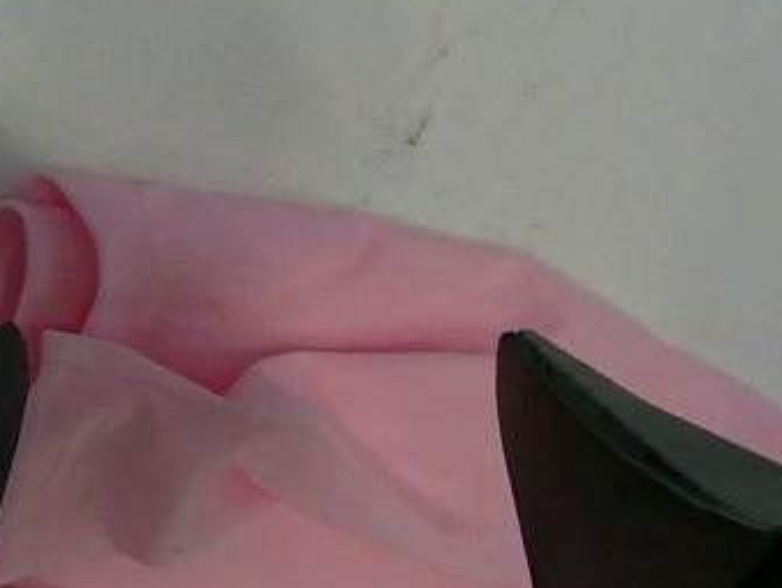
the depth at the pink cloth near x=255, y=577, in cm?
24.2 centimeters.

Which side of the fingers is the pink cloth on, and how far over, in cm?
Left by 0.5 centimeters.

